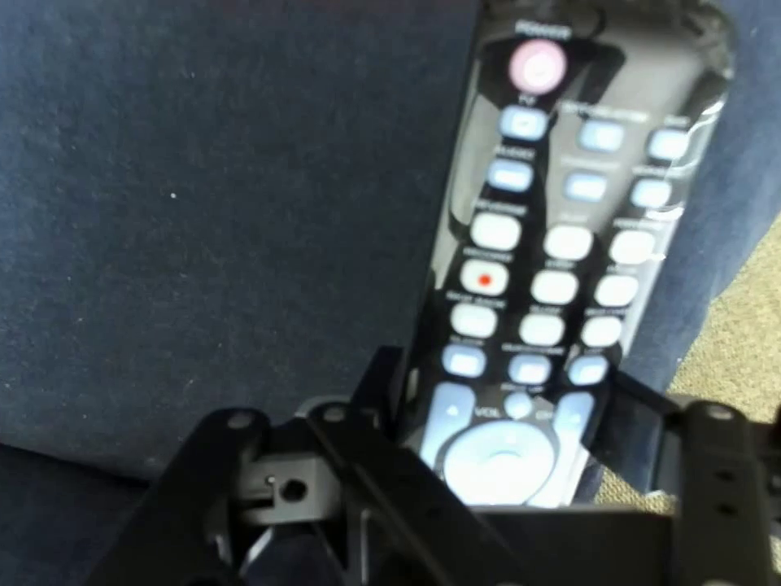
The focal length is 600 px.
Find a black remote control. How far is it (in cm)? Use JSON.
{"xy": [599, 78], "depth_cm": 10.2}
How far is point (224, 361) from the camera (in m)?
0.211
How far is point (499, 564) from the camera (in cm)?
7.5
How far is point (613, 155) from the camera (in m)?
0.108
